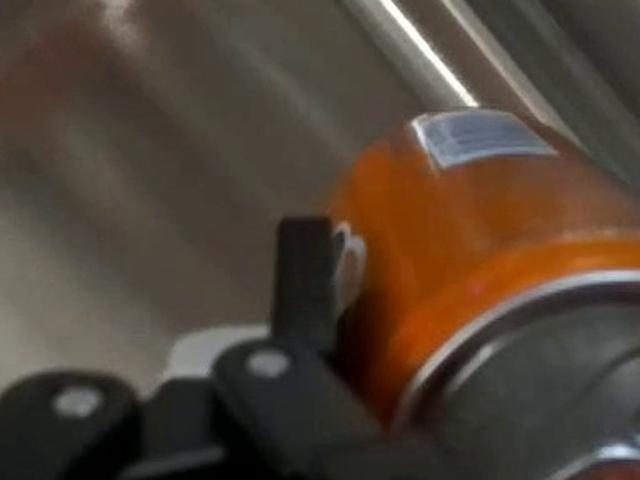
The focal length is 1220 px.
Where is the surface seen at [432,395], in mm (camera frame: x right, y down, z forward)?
(12, 16, 131)

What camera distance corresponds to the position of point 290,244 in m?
0.154

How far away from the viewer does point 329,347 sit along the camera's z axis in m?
0.133

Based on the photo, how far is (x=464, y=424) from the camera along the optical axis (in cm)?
13.1

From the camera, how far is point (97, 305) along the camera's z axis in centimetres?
32.5

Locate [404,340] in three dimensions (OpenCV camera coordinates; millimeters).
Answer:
(9, 11, 134)

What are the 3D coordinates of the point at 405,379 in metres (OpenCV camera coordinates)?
(0.009, 0.015, 0.131)

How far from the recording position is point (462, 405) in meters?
0.131

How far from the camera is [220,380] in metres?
0.123

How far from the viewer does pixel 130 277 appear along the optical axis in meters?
0.322

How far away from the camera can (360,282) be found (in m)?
0.156

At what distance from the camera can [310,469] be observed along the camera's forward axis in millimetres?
101
